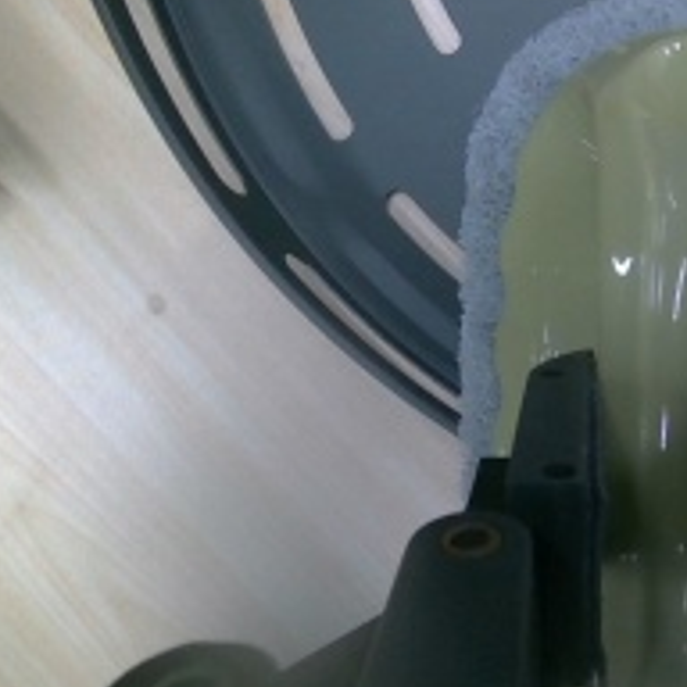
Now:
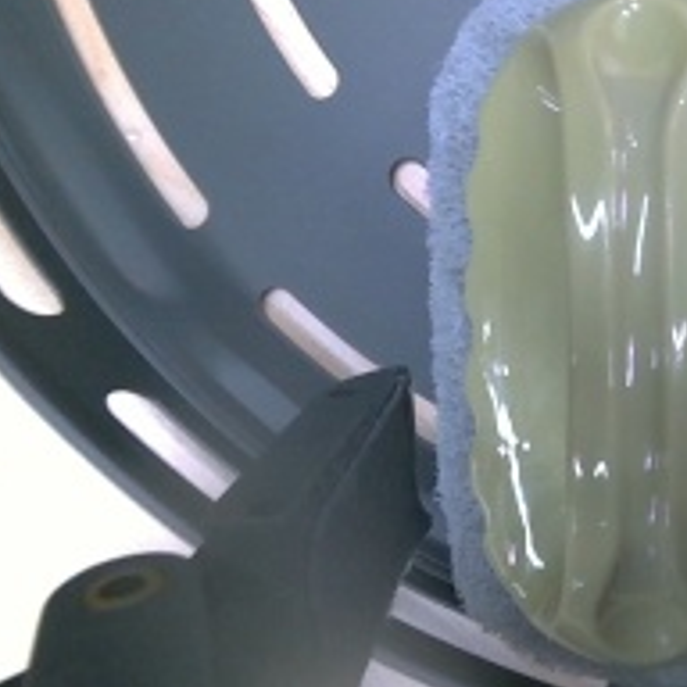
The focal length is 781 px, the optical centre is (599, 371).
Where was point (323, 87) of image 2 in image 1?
[448, 45]
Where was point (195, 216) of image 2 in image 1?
[341, 132]
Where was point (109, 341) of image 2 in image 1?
[274, 218]
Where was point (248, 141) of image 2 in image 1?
[387, 80]
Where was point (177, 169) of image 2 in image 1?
[330, 96]
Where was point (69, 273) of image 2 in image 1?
[245, 166]
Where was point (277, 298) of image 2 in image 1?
[398, 199]
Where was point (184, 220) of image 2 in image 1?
[332, 134]
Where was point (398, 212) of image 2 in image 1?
hidden
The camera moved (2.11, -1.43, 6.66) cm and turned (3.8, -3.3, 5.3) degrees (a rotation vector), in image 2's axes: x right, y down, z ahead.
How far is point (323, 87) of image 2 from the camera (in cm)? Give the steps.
Match in image 1: (448, 45)
Lens distortion: small
Corrected for the turn = (448, 45) rotated by (-3.8, 3.3, -5.3) degrees = (471, 120)
Disparity in x = 471 - 323 = 148 px
Pixels from centre = 471 - 599 = -128 px
Depth = (focal length * move right - pixels from centre * move ahead) / disparity = (781 * 2.11 - (-128) * 6.66) / 148 = (1647.91 - (-852.48)) / 148 = 2500.39 / 148 = 16.9 cm
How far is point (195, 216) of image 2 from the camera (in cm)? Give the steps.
Match in image 1: (341, 132)
Lens distortion: small
Corrected for the turn = (341, 132) rotated by (-3.8, 3.3, -5.3) degrees = (376, 213)
Disparity in x = 376 - 195 = 181 px
Pixels from centre = 376 - 599 = -223 px
Depth = (focal length * move right - pixels from centre * move ahead) / disparity = (781 * 2.11 - (-223) * 6.66) / 181 = (1647.91 - (-1485.18)) / 181 = 3133.09 / 181 = 17.3 cm
